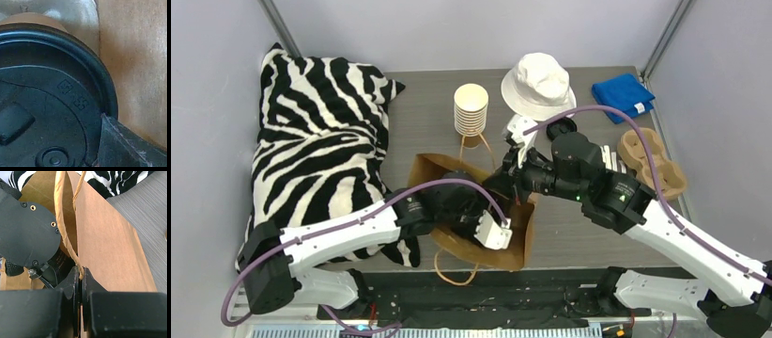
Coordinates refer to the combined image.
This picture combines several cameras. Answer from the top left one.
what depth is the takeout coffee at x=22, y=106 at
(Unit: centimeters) It's about 12.9 cm away.
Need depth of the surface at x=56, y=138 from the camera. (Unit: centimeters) The camera is 13.8 cm from the surface at x=56, y=138.
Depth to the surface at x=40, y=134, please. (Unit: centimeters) Approximately 13.6 cm.
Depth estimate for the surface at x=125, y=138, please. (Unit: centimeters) I'd say 11.5 cm.
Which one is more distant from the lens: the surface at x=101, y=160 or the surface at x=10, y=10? The surface at x=10, y=10 sits farther back.
